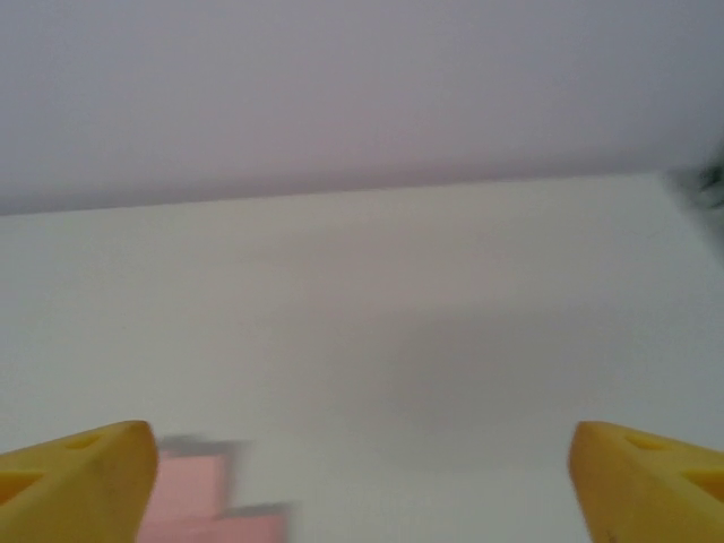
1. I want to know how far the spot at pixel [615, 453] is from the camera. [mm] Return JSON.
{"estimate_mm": 79}
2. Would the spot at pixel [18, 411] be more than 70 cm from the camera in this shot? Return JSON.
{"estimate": false}
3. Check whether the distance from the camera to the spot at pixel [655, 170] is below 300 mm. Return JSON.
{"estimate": false}
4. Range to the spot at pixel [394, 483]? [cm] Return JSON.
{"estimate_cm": 26.9}
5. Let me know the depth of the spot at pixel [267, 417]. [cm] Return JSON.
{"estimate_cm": 30.7}
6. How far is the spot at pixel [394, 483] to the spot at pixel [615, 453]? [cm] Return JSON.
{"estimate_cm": 21.5}
